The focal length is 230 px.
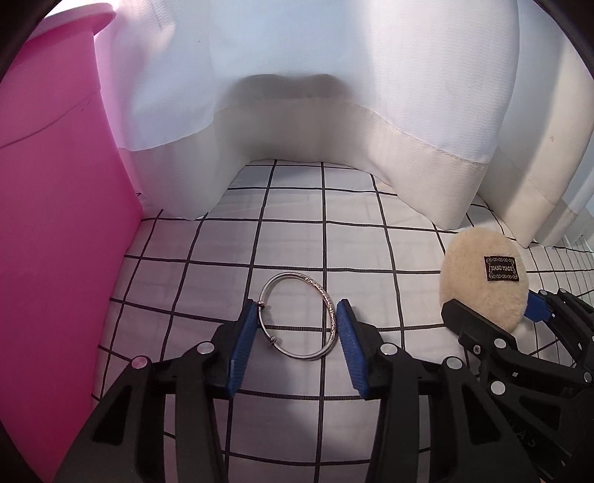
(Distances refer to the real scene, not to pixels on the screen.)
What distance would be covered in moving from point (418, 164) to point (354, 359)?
0.13m

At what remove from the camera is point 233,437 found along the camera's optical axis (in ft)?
0.28

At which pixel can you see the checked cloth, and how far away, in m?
(290, 230), 0.161 m

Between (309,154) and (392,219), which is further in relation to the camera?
(309,154)

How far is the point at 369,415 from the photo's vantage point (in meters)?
0.09

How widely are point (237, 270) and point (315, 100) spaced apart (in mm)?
152

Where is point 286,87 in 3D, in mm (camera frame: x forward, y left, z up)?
(156, 10, 135)

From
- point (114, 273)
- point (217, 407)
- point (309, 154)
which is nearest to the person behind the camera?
point (217, 407)

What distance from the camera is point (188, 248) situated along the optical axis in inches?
5.96

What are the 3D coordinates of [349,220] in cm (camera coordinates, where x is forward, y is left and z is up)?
(16.7, -3.9, 2.2)

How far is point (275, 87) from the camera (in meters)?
0.16

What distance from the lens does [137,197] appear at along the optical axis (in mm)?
157

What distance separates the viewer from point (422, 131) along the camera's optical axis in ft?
0.38

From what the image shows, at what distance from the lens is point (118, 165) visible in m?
0.12

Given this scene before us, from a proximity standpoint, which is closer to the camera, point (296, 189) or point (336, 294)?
point (336, 294)

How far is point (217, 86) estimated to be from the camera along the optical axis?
0.13 meters

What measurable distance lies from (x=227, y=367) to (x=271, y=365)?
0.146 ft

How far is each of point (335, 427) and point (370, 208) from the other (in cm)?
15.5
